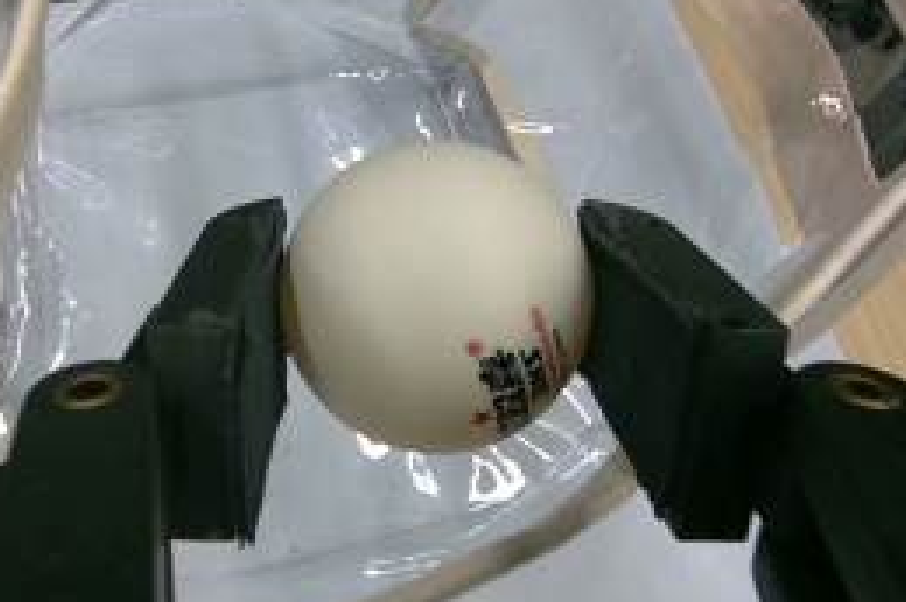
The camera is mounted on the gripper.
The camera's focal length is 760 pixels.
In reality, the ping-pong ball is 0.035m wide.
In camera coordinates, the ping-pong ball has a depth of 0.082m.
